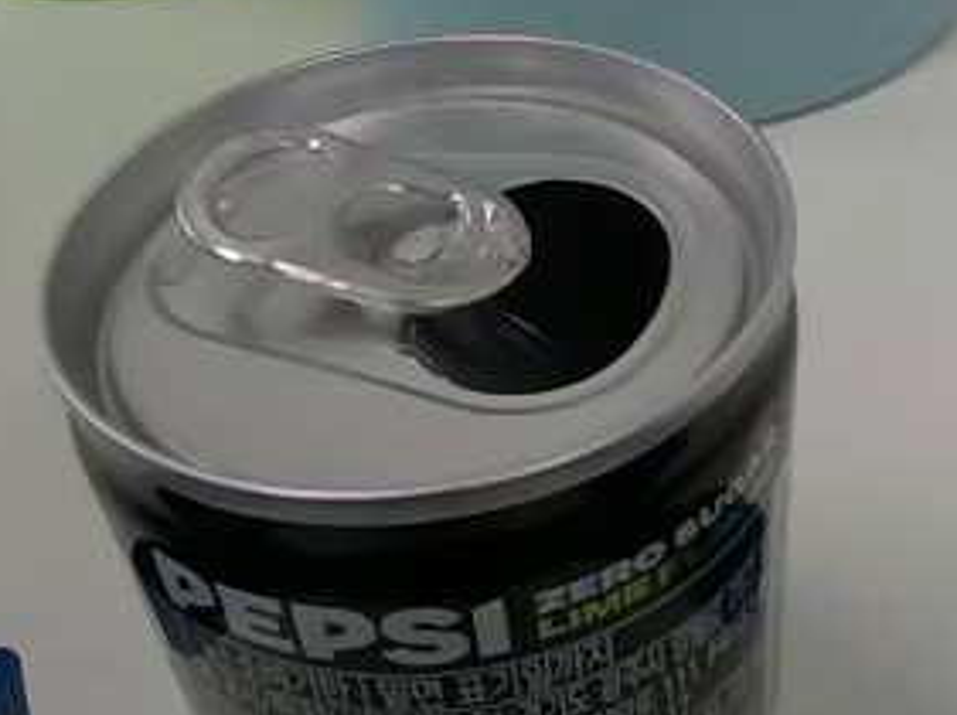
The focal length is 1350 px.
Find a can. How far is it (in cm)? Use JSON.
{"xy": [454, 471], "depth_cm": 7.9}
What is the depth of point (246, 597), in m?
0.082
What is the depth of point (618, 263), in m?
0.092
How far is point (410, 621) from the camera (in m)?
0.080
